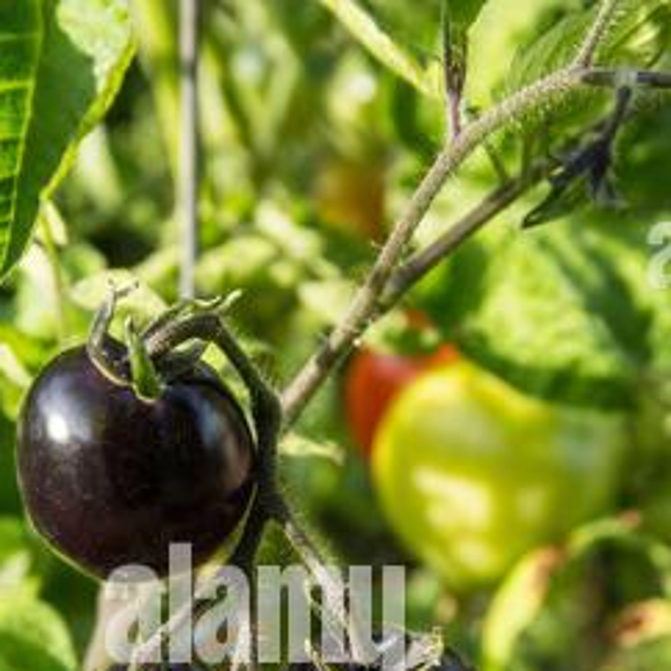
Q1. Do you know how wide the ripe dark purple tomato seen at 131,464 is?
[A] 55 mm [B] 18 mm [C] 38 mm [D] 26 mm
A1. C

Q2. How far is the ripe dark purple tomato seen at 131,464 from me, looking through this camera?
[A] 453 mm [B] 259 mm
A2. A

